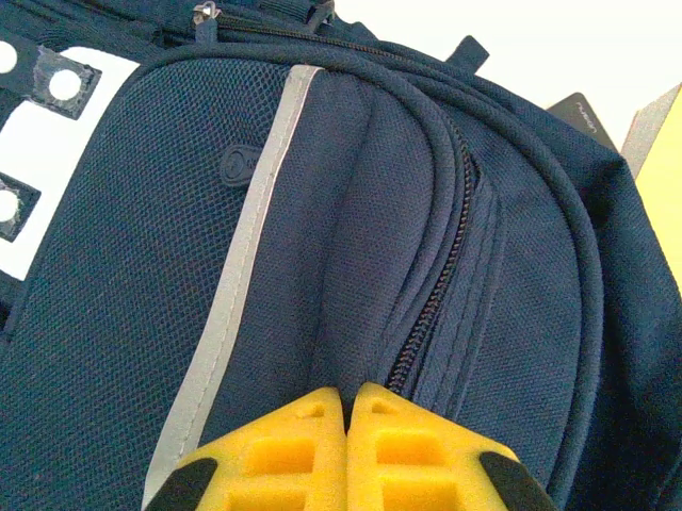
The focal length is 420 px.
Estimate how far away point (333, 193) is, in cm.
11.2
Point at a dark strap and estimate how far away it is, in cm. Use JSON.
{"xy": [470, 55], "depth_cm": 33.1}
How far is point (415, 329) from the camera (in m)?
0.100
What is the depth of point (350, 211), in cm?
10.6
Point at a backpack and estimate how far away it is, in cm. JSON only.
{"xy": [306, 207], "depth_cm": 11.1}
